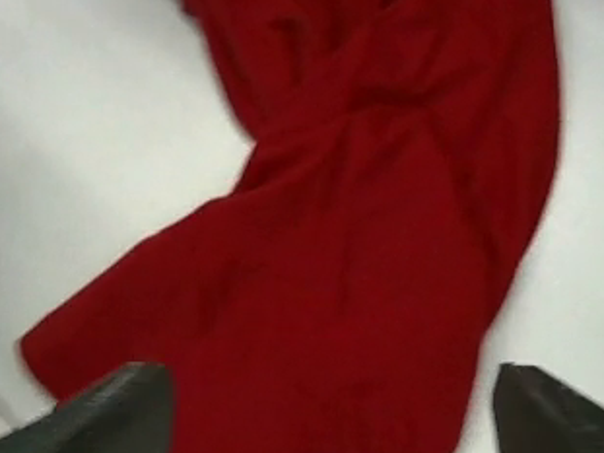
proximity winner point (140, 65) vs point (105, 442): point (105, 442)
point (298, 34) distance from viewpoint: 441 mm
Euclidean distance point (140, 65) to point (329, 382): 238 mm
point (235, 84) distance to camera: 459 mm
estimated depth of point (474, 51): 450 mm
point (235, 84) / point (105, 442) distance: 369 mm
